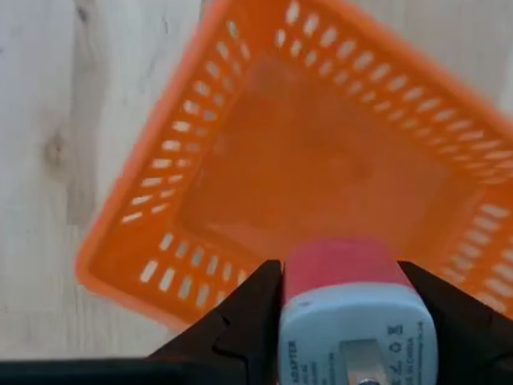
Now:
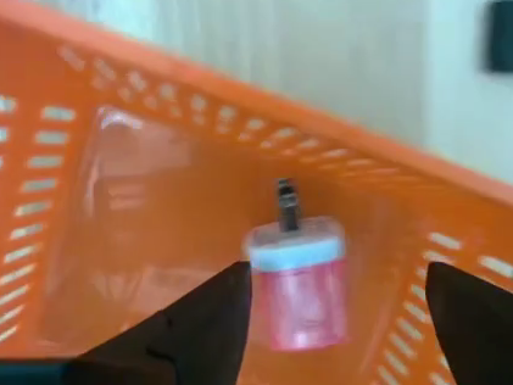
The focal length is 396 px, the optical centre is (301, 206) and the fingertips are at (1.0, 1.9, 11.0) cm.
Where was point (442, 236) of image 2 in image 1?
[493, 207]
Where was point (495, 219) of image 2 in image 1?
out of view
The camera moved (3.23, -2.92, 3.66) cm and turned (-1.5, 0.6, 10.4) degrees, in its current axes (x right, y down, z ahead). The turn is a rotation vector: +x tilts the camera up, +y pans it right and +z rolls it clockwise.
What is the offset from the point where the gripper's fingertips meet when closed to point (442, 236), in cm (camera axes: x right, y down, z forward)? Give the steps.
In image 1: (493, 207)
Lens distortion: small
Corrected for the turn = (493, 207) rotated by (1.5, -0.6, -10.4) degrees = (484, 163)
Disparity in y = 163 - 236 = -73 px
Pixels from centre = 163 - 206 = -43 px
Depth = (focal length × move down - pixels from centre × move ahead) / disparity = (396 × (-2.92) - (-43) × 3.66) / (-73) = (-1156.32 - (-157.38)) / (-73) = -998.94 / (-73) = 13.7 cm
Right of the camera = (x - centre x) × depth / focal length = (442 - 301) × 13.7 / 396 = 4.9 cm
Down from the camera = (y - centre y) × depth / focal length = (236 - 206) × 13.7 / 396 = 1.0 cm
From the fingertips = (right, down, depth) - fingertips = (4.9, 1.0, 13.7) - (1.0, 1.9, 11.0) = (3.9, -0.9, 2.7) cm
Between the fingers? no
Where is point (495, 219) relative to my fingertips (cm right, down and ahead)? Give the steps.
In image 1: out of view, so can't triangulate
Depth ≈ 10.8 cm
Right of the camera = (x - centre x) × depth / focal length = (495 - 301) × 10.8 / 396 = 5.3 cm
Down from the camera = (y - centre y) × depth / focal length = (219 - 206) × 10.8 / 396 = 0.4 cm
From the fingertips = (right, down, depth) - fingertips = (5.3, 0.4, 10.8) - (1.0, 1.9, 11.0) = (4.3, -1.5, -0.2) cm
Between the fingers? maybe
